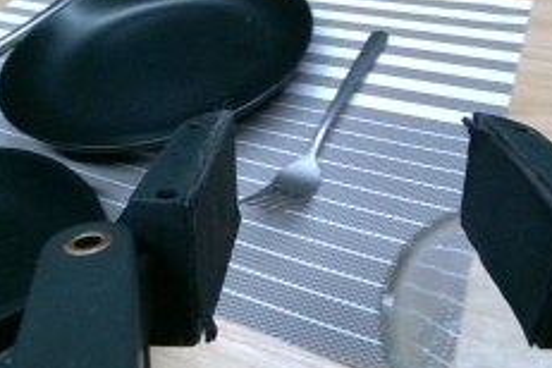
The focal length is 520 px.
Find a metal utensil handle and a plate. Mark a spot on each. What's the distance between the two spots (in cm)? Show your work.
Metal utensil handle: pixel (376, 44), depth: about 35.8 cm
Plate: pixel (175, 46), depth: about 37.7 cm
Difference in the image plane: about 14.3 cm
Depth difference = 37.7 - 35.8 = 1.9 cm
Total distance = sqrt(difference in the image plane^2 + depth difference^2) = sqrt(14.3^2 + 1.9^2) = 14.4 cm
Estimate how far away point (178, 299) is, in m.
0.076
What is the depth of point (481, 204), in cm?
9.7
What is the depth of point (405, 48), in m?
0.357
